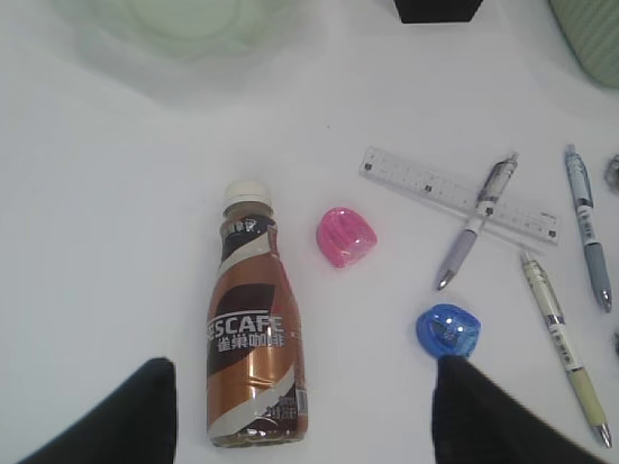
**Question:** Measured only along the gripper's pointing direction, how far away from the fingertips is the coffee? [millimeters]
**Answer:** 169 mm.

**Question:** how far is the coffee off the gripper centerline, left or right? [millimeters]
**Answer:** Left 25 mm.

